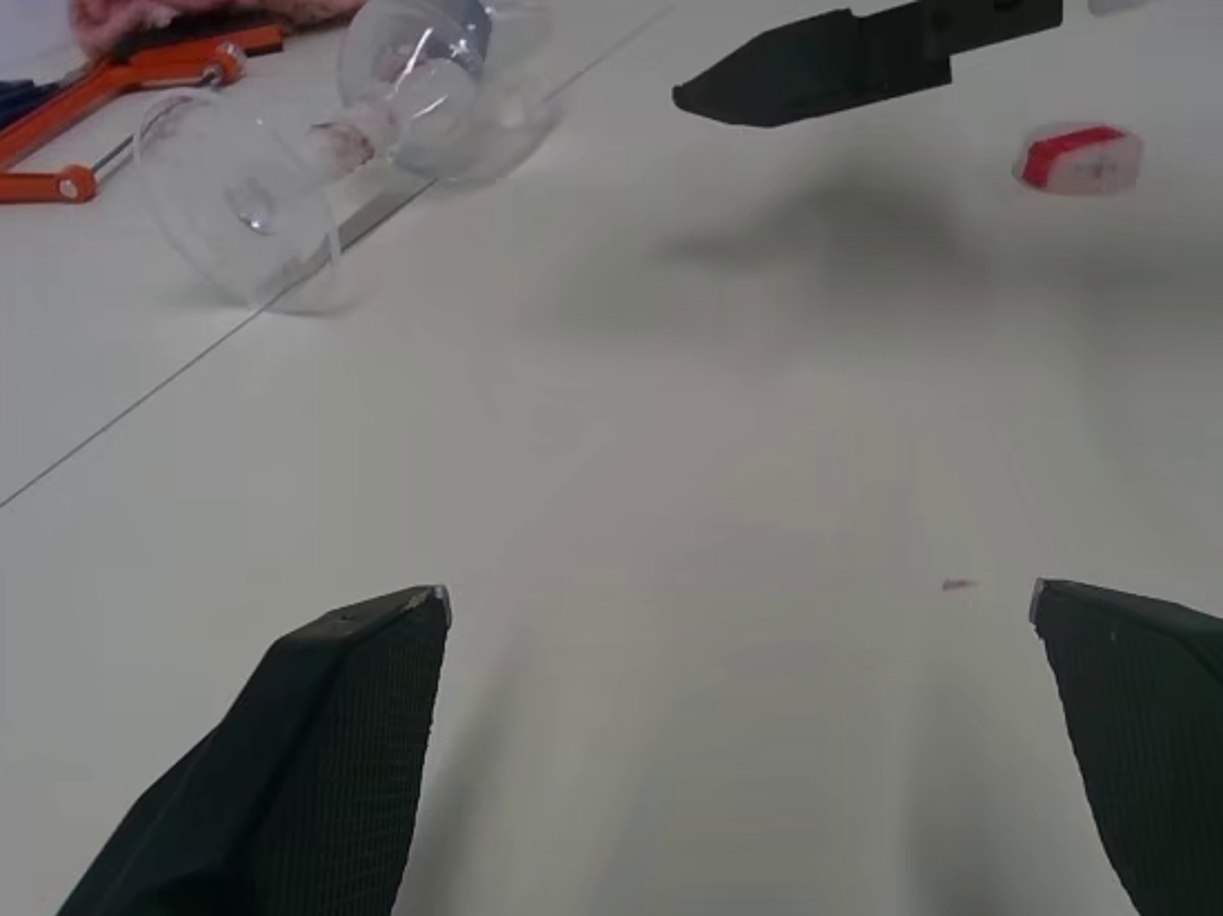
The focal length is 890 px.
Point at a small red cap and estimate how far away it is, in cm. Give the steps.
Location: (1068, 158)
Opposite edges: (1019, 158), (1141, 158)
Size in pixels = 1141 - 1019 = 122 px
Actual size ~ 4.2 cm
Depth = focal length * actual size / size in pixels = 890 * 4.2 / 122 = 30.6 cm
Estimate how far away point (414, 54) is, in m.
0.337
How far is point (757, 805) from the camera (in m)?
0.142
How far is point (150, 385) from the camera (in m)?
0.255
